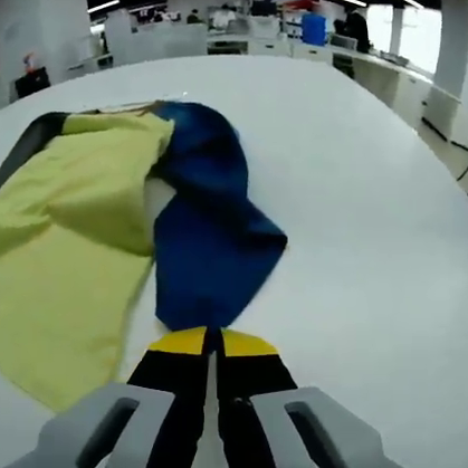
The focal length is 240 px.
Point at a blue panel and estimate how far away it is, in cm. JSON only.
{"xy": [208, 223], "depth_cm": 16.7}
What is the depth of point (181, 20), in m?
4.057
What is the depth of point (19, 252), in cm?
16.3
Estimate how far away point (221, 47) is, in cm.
303.0
